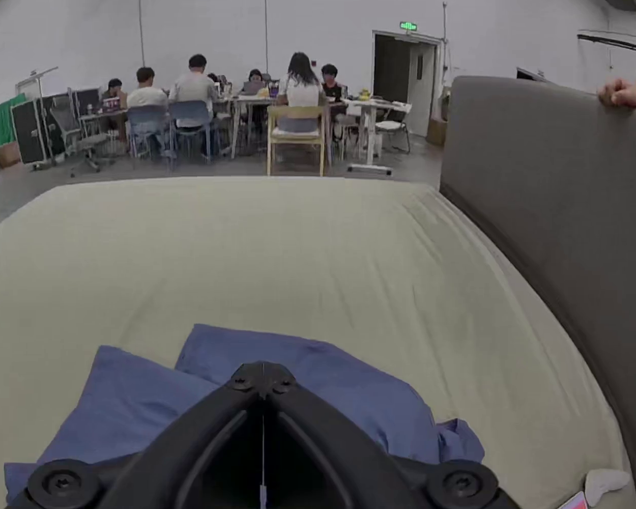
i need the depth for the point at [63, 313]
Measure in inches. ~17.5 in
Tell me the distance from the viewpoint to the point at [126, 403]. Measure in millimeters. ~329 mm
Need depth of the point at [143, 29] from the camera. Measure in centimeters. ~391.6 cm
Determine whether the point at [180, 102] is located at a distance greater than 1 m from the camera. yes
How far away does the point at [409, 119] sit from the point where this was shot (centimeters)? ~629.5 cm
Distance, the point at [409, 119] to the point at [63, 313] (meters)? ~7.277 m
